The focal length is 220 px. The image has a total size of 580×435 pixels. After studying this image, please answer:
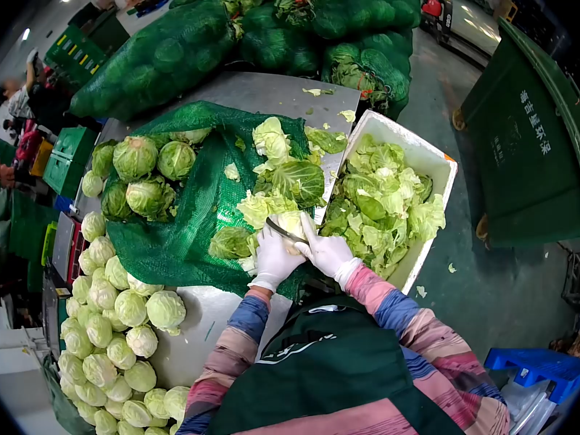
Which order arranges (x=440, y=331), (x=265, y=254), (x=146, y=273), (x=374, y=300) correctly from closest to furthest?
(x=440, y=331), (x=374, y=300), (x=265, y=254), (x=146, y=273)

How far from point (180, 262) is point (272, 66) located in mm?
885

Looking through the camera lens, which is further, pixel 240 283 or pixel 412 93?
pixel 412 93

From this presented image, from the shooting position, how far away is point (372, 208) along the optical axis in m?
0.628

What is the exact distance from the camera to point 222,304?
23.55 inches

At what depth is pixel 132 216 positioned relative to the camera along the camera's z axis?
2.098 feet

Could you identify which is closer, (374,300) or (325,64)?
(374,300)

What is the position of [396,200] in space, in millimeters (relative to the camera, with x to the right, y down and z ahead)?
(353, -56, 676)

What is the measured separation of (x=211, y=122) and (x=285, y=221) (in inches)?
13.25

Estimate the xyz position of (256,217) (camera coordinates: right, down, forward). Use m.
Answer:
(-0.094, -0.001, 0.612)

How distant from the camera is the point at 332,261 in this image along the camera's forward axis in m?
0.430

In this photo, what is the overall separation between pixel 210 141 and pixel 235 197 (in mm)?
218

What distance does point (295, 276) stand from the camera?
57.5 centimetres

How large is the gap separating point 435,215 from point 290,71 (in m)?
0.861

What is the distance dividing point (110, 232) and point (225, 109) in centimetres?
52.1

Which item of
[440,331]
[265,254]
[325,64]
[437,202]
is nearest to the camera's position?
[440,331]

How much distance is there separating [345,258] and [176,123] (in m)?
0.603

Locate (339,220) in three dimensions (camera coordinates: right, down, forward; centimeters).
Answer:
(14.6, 0.7, 64.4)

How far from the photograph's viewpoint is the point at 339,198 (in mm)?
697

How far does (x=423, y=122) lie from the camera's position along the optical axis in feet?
4.727

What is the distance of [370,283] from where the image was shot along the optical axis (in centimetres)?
39.0

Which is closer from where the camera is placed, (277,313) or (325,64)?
(277,313)

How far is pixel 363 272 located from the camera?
1.338 feet
